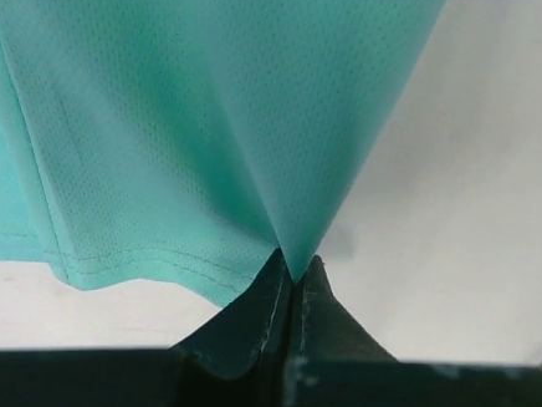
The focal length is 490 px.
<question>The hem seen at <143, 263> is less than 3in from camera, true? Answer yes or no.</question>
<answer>no</answer>
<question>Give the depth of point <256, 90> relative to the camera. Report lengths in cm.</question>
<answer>approx. 12.8cm</answer>
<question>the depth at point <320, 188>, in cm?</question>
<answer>approx. 14.4cm</answer>
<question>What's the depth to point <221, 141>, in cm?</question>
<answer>approx. 14.3cm</answer>
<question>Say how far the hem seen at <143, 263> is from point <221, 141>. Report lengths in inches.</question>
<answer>approx. 2.5in</answer>
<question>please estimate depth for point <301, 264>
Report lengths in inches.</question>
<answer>approx. 5.1in</answer>
